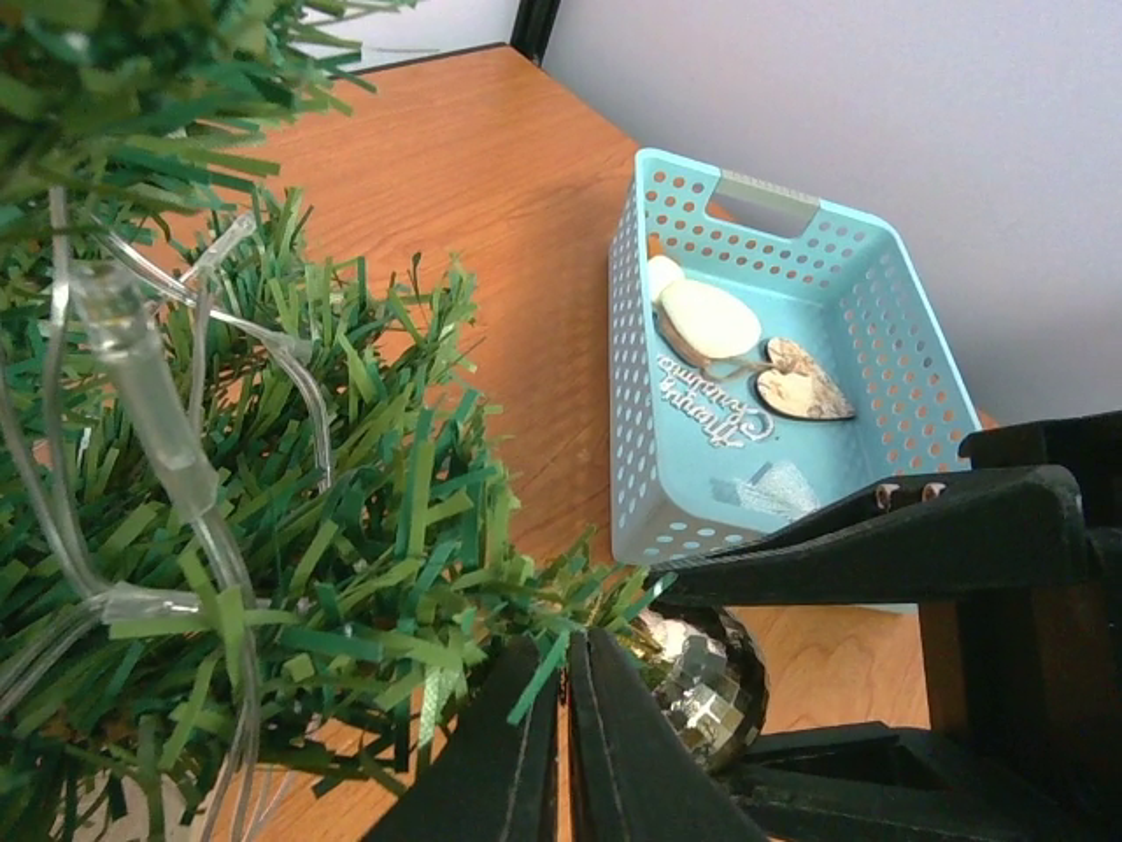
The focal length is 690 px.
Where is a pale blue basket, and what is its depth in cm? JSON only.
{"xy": [835, 288], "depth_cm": 54.8}
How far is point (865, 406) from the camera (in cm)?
48.8
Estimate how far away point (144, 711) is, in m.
0.079
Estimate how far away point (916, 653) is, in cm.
39.3
